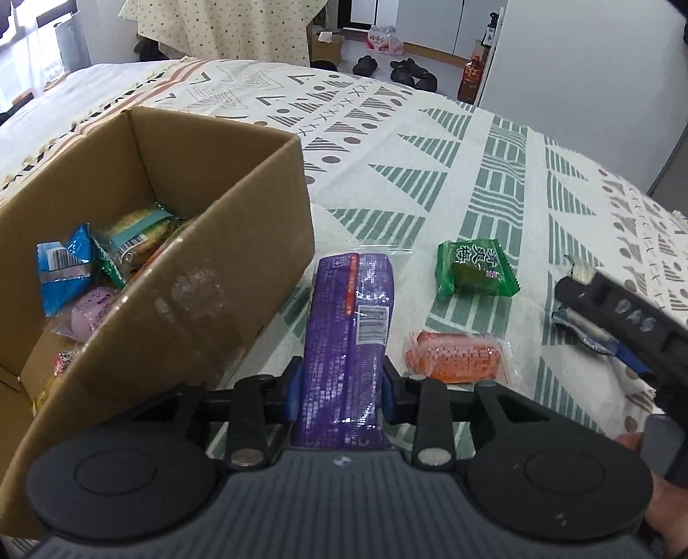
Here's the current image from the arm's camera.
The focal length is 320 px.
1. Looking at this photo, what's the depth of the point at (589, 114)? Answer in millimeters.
867 mm.
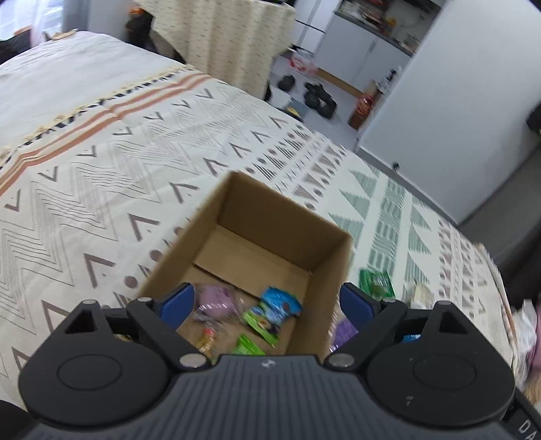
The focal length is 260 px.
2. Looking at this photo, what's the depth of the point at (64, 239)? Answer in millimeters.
236 mm.
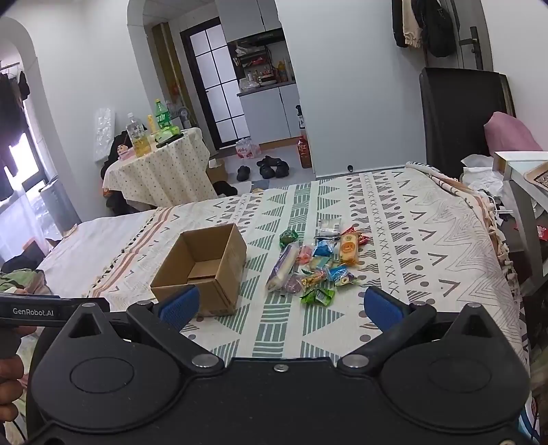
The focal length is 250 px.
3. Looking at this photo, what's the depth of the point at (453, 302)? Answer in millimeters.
345 mm.
